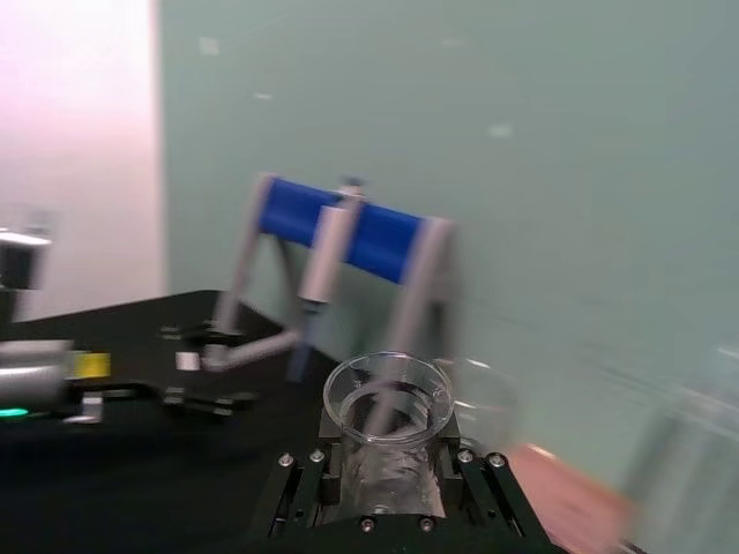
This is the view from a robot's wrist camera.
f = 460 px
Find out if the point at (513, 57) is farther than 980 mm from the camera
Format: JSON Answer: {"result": false}
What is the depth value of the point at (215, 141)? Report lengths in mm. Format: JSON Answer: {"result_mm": 839}
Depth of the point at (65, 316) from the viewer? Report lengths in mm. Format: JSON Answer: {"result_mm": 704}
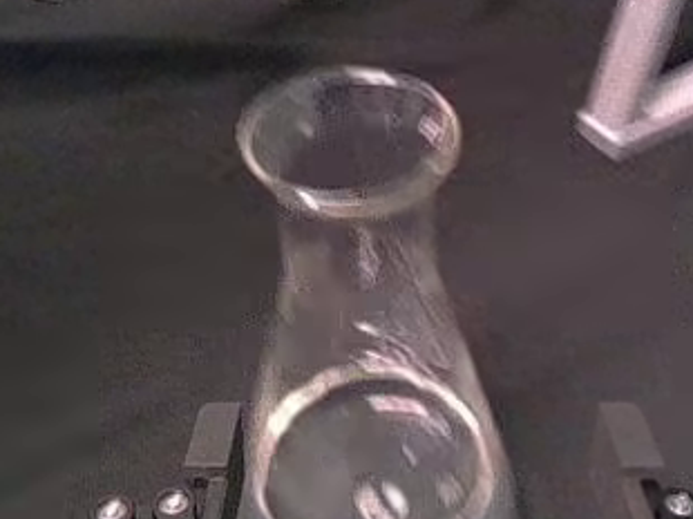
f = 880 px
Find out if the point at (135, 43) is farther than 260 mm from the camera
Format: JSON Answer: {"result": true}
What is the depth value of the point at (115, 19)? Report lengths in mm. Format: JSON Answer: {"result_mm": 518}
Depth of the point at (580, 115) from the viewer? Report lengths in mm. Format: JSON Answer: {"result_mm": 426}
